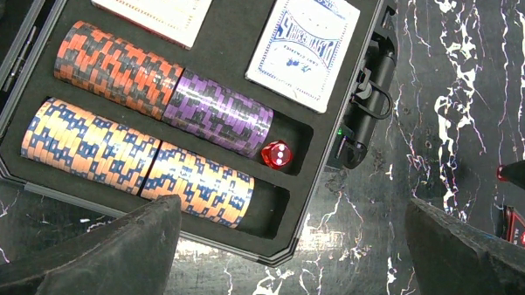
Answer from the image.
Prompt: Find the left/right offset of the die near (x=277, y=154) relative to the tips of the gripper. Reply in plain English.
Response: The off-center distance of the die near (x=277, y=154) from the gripper centerline is 1.3 cm left.

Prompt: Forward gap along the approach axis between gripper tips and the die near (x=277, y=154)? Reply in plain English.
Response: In the pointing direction, the distance still to close between the jaws and the die near (x=277, y=154) is 10.4 cm.

